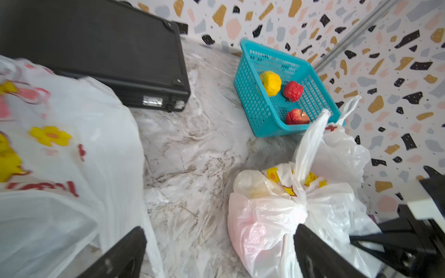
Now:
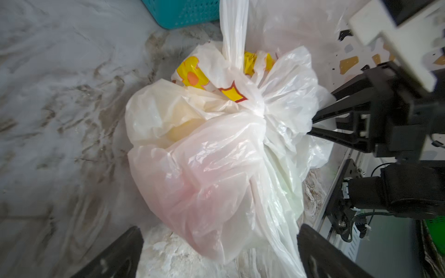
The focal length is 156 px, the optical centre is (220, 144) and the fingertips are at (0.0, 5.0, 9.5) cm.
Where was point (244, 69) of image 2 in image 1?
[304, 181]
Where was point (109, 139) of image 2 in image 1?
[224, 187]
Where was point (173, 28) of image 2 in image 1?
[260, 137]
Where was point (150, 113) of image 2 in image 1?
[247, 182]
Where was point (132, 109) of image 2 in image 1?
[241, 177]
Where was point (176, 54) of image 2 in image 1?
[259, 151]
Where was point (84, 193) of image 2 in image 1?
[210, 210]
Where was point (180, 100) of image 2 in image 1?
[263, 182]
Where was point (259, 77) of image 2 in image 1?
[309, 188]
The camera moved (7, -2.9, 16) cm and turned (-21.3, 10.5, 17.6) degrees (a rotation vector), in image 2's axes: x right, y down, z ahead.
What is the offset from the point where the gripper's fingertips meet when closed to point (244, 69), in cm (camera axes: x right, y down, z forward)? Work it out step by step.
In image 1: (304, 181)
Lens distortion: small, but non-square pixels can throw off triangulation
Estimated depth ≈ 15.0 cm
Right of the camera ≈ 2.3 cm
Down from the camera ≈ -6.8 cm
Offset = (right, down, depth) − fingertips = (2.3, -6.8, 15.0) − (0.0, 5.0, 9.5) = (2.3, -11.8, 5.5) cm
Would the fingertips close on that exact spot? no
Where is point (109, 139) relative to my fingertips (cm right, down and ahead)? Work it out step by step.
In image 1: (224, 187)
Lens distortion: small
With the camera's turn undone = (224, 187) rotated by (21.3, -10.5, -17.6) degrees = (199, 130)
Shift in x = 199 − 109 = 90 px
Pixels from centre = 199 − 220 = -21 px
Depth = (focal length × move right − pixels from centre × move ahead) / shift = (156 × 7 − (-21) × 16) / 90 = (1092 − (-336)) / 90 = 1428 / 90 = 15.9 cm
Right of the camera = (x − centre x) × depth / focal length = (109 − 220) × 15.9 / 156 = -11.3 cm
Down from the camera = (y − centre y) × depth / focal length = (139 − 144) × 15.9 / 156 = -0.5 cm
Offset = (right, down, depth) − fingertips = (-11.3, -0.5, 15.9) − (0.0, 5.0, 9.5) = (-11.3, -5.5, 6.4) cm
Would the fingertips close on that exact spot? no
